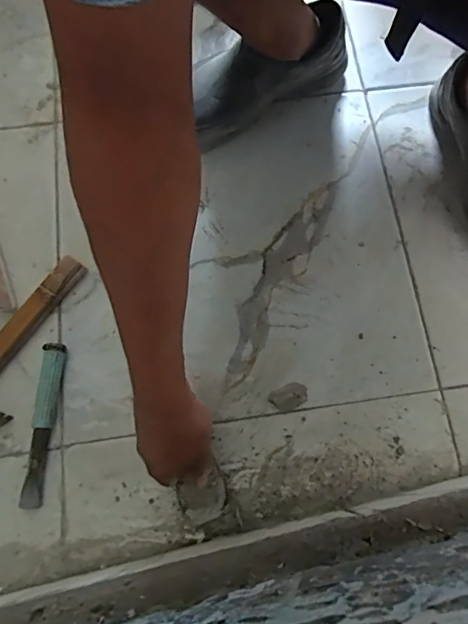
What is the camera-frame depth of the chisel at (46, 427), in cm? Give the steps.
Edge pixels: (56, 343), (31, 509)
Physical span across the view ≈ 17.0 cm
Span in pixels = √((56 - 31)² + (509 - 343)²) = 168 px
Focal length ≈ 480 px
Distance from the camera = focal length · physical span / span in pixels = 480 · 17.0 / 168 = 48.6 cm
